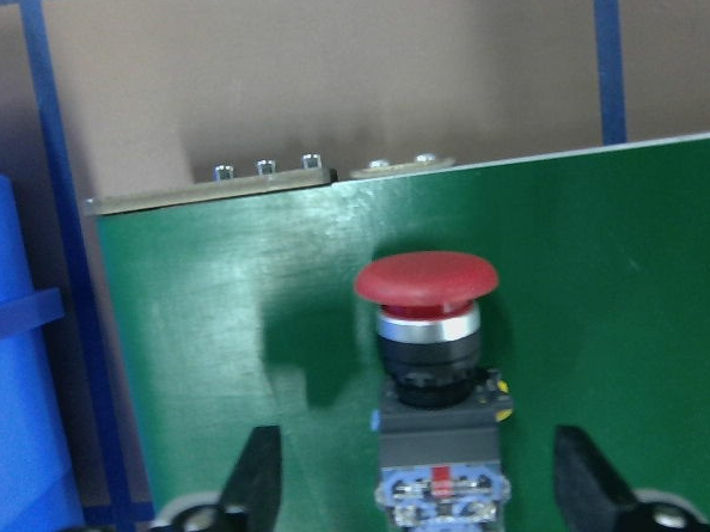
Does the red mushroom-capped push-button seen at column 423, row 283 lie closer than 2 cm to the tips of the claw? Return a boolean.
false
